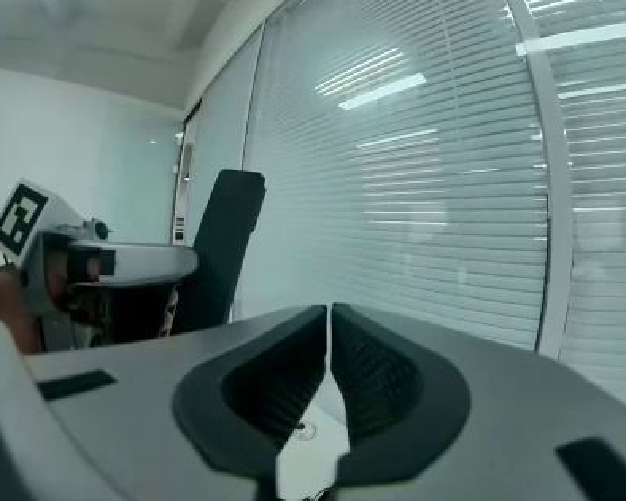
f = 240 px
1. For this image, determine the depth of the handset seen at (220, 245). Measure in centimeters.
It's about 18.4 cm away.
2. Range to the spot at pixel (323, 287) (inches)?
Roughly 26.5 in.
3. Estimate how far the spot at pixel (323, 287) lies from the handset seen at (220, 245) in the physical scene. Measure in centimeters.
I'd say 51.1 cm.
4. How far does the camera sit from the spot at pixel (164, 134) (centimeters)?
Close to 230.3 cm.
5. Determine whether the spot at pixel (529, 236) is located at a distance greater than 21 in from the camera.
No
